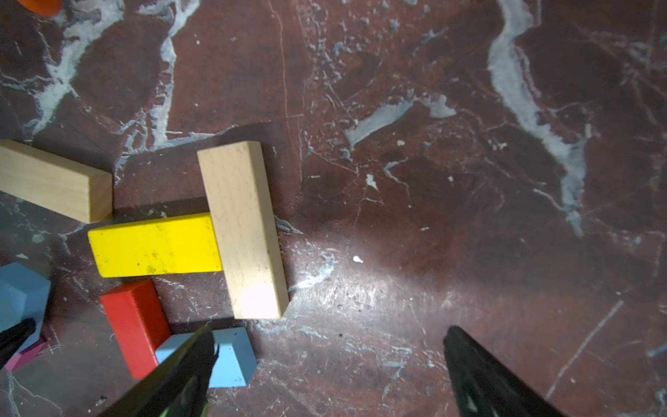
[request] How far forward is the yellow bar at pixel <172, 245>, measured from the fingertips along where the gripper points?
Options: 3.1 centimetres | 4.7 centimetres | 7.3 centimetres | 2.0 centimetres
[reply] 4.7 centimetres
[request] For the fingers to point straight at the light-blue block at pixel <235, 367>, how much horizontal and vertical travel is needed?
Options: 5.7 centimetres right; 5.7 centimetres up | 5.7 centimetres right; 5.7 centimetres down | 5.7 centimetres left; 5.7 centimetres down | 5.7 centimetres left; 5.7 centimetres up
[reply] 5.7 centimetres left; 5.7 centimetres down
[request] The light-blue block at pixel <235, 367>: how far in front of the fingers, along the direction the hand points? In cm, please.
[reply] 2.3 centimetres
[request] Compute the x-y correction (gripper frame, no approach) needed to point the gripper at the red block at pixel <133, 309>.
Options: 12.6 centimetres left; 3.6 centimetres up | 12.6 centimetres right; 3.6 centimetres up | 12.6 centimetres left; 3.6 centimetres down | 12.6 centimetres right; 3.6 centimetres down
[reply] 12.6 centimetres left; 3.6 centimetres down
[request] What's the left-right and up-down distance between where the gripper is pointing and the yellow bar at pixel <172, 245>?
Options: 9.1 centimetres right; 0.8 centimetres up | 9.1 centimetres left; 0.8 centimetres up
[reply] 9.1 centimetres left; 0.8 centimetres up
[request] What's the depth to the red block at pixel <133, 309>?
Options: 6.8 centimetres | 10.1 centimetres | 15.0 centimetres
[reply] 15.0 centimetres
